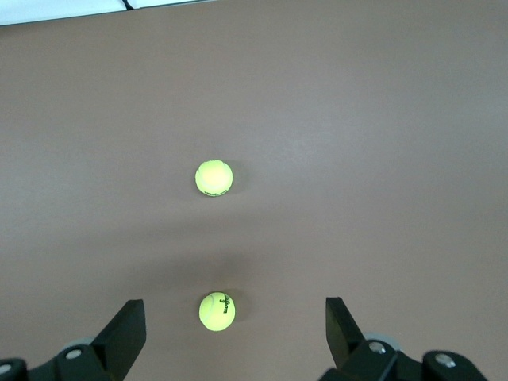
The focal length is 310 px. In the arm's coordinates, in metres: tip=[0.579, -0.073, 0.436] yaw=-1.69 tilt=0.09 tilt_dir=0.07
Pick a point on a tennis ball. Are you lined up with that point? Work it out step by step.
Tennis ball: pixel (217, 305)
Where the gripper would land: (252, 214)
Error right in the picture ~ -0.064 m
Error up in the picture ~ -0.160 m
Picture right, in the arm's axes = (cos(yaw), sin(yaw)) = (cos(-1.69), sin(-1.69)) = (-0.119, -0.993)
Picture up, in the arm's axes = (-sin(yaw), cos(yaw)) = (0.993, -0.119)
Move = error right * picture right + error up * picture up = -0.064 * (-0.119, -0.993) + (-0.160) * (0.993, -0.119) = (-0.151, 0.083) m
Goal = tip + move = (0.579, -0.073) + (-0.151, 0.083) = (0.428, 0.010) m
Length of the move = sqrt((-0.151)**2 + 0.083**2) = 0.172 m
Lined up (within 0.02 m)? 0.172 >= 0.02, so no
